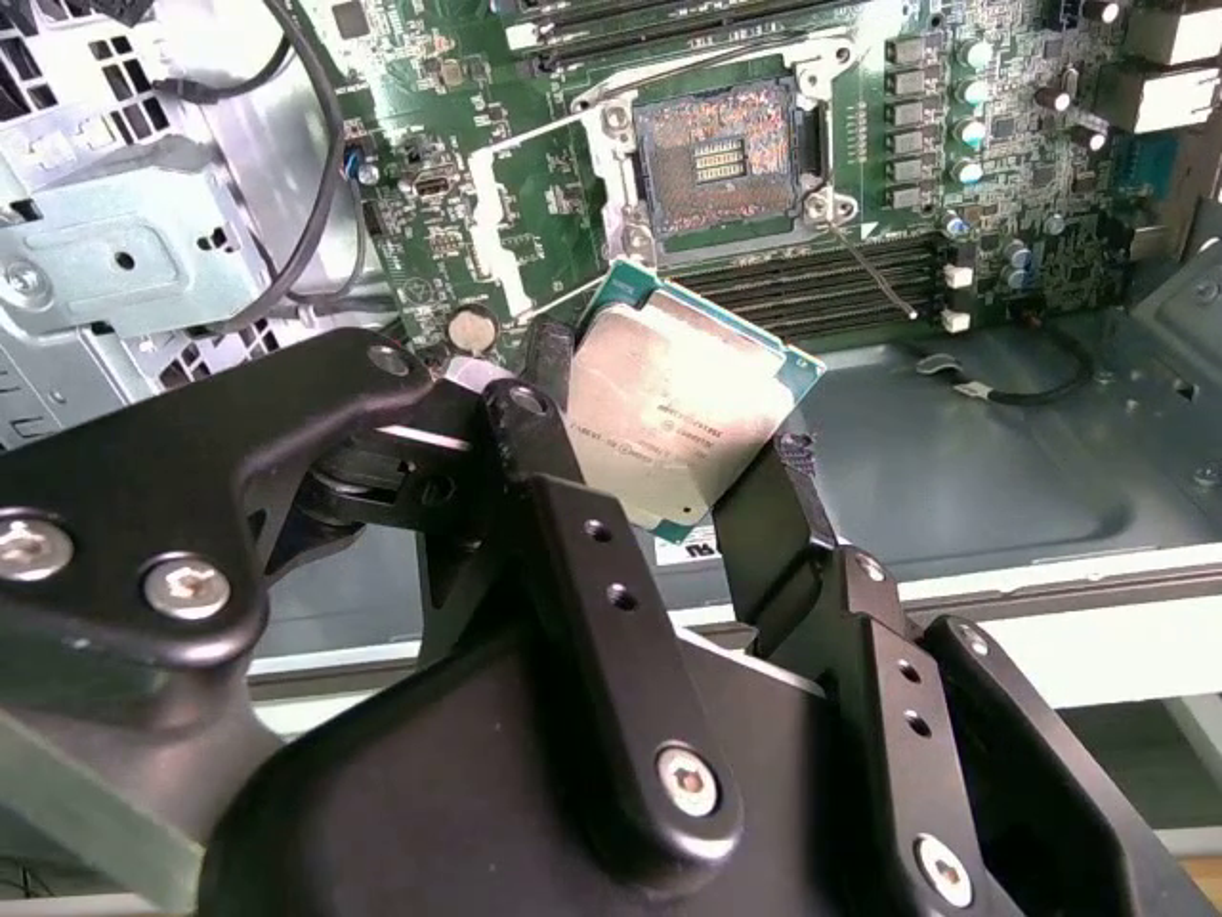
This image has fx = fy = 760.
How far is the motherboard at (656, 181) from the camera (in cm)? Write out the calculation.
Actual size ≈ 30.4 cm
Endpoints: (361, 181), (1171, 181)
Apparent size = 1171 - 361 = 810 px
Distance = focal length * actual size / apparent size = 760 * 30.4 / 810 = 28.5 cm
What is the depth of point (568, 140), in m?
0.285
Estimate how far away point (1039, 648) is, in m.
0.223
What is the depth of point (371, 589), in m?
0.261
